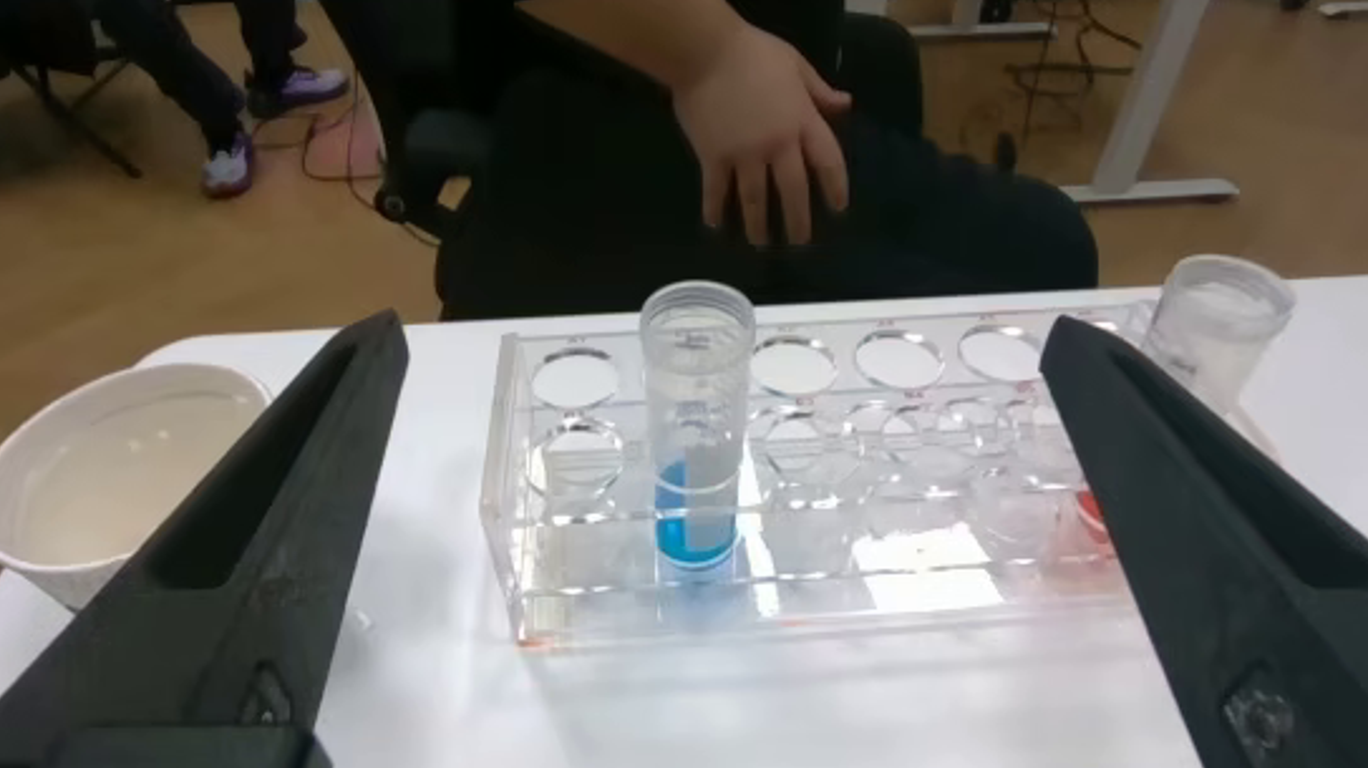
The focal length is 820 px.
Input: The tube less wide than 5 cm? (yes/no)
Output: Yes
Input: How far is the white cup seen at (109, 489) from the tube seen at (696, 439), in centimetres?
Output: 17.4 cm
